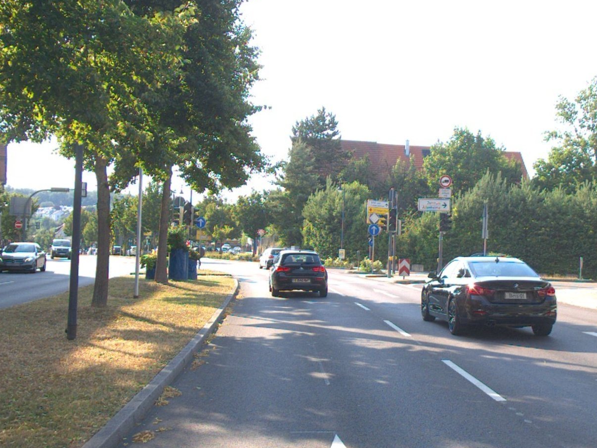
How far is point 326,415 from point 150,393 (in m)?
1.74

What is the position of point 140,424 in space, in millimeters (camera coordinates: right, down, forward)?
(-1365, 1650, 6945)

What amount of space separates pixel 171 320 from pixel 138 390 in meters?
7.52

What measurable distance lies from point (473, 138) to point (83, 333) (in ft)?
230

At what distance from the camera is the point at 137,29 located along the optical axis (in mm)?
8483

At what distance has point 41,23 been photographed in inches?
323

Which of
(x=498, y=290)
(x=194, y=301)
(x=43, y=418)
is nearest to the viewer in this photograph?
(x=43, y=418)

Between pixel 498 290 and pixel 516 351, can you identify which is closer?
pixel 516 351

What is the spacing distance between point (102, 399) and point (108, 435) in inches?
56.1

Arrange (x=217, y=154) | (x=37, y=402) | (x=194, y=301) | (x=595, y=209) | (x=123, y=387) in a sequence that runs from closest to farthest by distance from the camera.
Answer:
(x=37, y=402) → (x=123, y=387) → (x=194, y=301) → (x=217, y=154) → (x=595, y=209)

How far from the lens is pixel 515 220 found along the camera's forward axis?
5693cm

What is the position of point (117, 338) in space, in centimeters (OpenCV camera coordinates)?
(-282, 170, 1256)

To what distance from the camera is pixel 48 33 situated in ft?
28.3

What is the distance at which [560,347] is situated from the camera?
1267cm

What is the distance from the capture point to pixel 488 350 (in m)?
12.2

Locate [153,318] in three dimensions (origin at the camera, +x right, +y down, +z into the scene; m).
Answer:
(-2.81, 1.75, 15.70)

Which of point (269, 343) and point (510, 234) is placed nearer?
point (269, 343)

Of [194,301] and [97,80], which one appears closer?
[97,80]

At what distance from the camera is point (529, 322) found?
13.2m

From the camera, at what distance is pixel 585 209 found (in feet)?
176

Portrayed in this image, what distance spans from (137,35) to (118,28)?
0.21 meters

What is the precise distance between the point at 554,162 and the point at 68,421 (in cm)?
7615

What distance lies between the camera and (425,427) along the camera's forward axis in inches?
272
